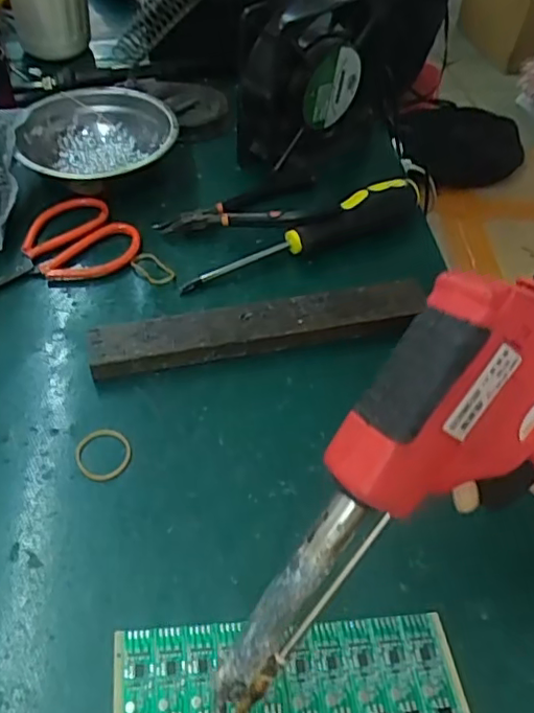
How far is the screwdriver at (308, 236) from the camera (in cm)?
41.8
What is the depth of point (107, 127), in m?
0.473
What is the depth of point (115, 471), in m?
0.327
